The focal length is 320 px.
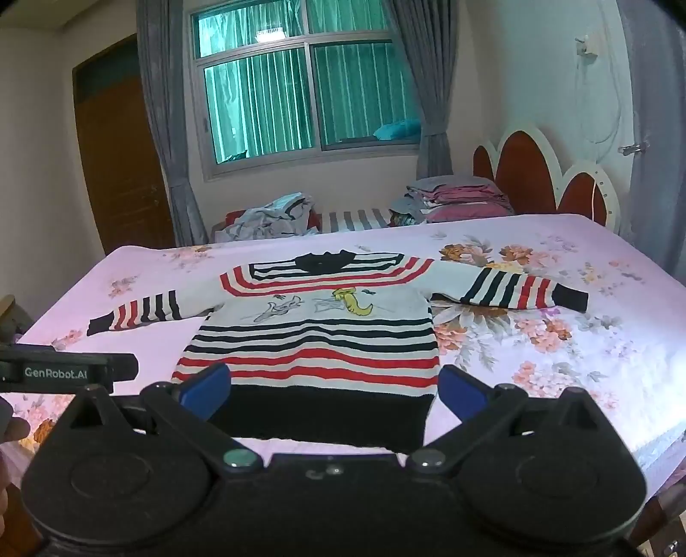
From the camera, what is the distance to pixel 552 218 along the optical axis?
2.953 feet

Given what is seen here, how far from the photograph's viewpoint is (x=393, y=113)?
2.118m

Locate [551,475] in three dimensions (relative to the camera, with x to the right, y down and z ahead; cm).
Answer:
(4.1, 3.5, 4.3)

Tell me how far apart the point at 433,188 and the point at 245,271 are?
106.3 cm

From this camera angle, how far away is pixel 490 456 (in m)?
0.053

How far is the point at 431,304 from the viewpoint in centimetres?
59.7

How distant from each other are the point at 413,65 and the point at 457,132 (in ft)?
1.975

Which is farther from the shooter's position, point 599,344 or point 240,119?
point 240,119

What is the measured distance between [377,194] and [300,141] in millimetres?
710

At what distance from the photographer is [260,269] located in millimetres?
805

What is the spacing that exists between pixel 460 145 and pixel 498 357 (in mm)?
2132

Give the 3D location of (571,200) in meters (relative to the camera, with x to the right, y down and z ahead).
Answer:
(1.044, -0.411, 1.095)

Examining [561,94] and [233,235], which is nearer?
[561,94]

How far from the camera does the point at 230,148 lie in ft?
7.203

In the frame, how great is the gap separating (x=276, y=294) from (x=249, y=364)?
0.756 feet

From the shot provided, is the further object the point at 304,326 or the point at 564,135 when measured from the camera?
the point at 564,135

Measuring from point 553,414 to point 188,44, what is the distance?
2713mm

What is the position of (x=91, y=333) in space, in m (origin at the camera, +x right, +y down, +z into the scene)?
(-0.582, 0.098, 0.585)

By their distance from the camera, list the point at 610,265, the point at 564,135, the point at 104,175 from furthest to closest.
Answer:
1. the point at 104,175
2. the point at 564,135
3. the point at 610,265

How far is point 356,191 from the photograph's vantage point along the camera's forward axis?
88.67 inches

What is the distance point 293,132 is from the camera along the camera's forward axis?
2.164m

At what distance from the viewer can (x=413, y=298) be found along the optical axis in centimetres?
60.8

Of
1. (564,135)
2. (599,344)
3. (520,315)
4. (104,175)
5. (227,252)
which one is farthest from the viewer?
(104,175)
